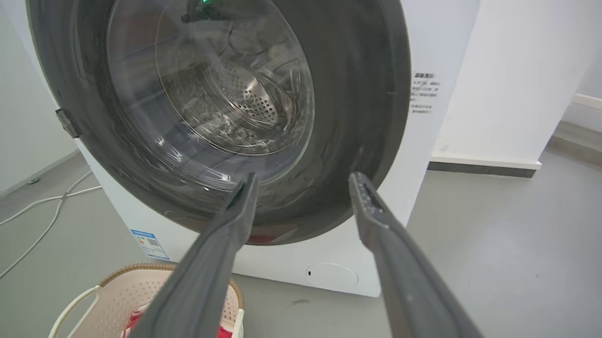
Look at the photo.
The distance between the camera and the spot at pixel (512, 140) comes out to 32 inches.
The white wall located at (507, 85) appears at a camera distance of 28 inches.
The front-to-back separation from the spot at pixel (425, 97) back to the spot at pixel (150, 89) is 4 inches.
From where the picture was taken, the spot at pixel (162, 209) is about 16 inches away.
